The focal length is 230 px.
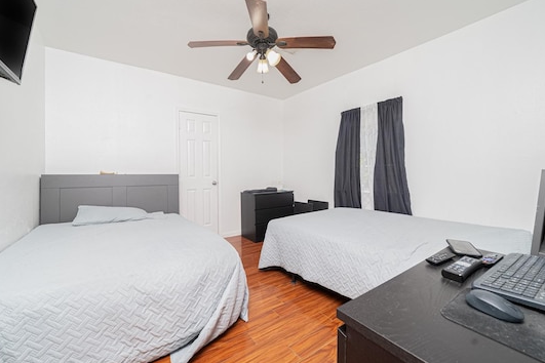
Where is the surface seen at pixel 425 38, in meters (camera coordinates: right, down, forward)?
(1.62, -1.52, 2.43)

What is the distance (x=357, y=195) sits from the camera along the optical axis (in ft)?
10.5

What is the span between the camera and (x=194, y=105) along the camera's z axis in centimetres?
350

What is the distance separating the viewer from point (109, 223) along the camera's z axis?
2.31 m

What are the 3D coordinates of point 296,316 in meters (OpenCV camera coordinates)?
(0.18, 1.04, 1.84)

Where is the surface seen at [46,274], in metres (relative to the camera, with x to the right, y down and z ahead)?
(-1.17, 0.48, 1.21)

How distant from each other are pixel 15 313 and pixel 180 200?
2.46 m

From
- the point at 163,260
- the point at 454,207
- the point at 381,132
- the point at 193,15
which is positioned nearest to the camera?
the point at 163,260

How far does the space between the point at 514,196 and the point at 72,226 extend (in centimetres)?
404

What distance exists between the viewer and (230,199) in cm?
394

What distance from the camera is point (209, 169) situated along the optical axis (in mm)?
3708

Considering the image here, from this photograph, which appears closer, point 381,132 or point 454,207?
point 454,207

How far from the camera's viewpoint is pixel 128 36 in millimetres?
2319

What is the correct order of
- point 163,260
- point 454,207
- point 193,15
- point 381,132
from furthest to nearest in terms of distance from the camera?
1. point 381,132
2. point 454,207
3. point 193,15
4. point 163,260

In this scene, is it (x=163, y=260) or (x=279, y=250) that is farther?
(x=279, y=250)

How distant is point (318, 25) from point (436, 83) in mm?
1423

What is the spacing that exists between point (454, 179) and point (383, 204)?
0.78 metres

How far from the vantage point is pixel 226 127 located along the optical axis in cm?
382

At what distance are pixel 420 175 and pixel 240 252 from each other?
94.6 inches

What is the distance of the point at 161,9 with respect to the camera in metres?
1.93

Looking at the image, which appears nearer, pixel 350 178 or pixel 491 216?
pixel 491 216

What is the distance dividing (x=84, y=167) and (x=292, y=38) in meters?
2.79

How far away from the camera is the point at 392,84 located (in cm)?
283
